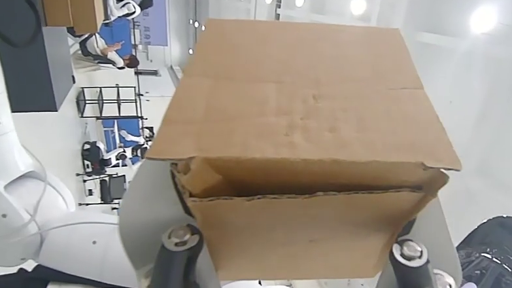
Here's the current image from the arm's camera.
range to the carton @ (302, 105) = 4 inches.
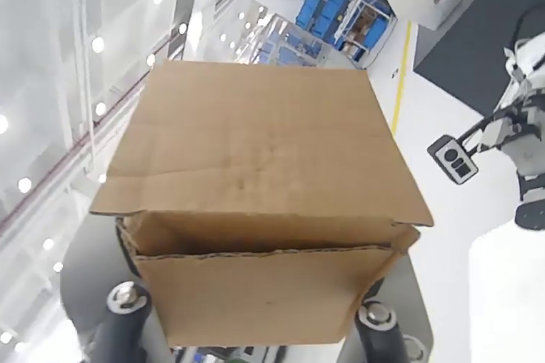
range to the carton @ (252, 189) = 3 inches.
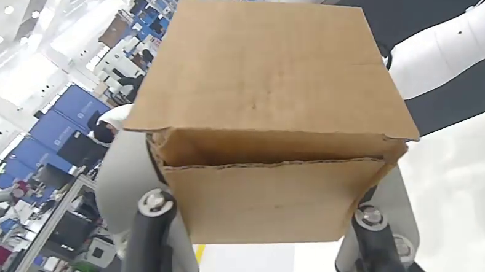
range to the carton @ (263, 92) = 4 inches.
